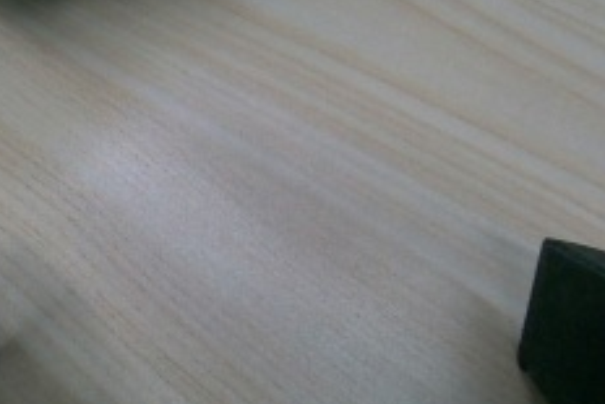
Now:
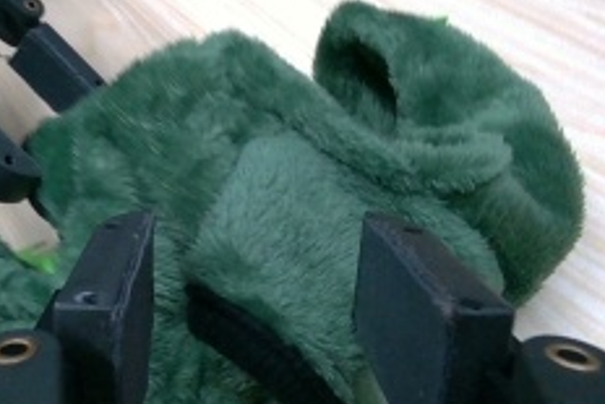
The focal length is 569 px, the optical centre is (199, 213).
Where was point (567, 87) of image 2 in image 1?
out of view
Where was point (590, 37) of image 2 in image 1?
out of view
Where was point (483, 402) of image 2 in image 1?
on the gripper
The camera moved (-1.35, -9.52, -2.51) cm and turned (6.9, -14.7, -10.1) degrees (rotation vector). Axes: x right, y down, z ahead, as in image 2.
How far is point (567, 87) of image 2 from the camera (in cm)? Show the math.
Same point in image 1: out of view, so can't triangulate
Estimated depth ≈ 23.3 cm
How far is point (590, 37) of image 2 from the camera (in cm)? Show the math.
Same point in image 1: out of view, so can't triangulate
Estimated depth ≈ 24.9 cm
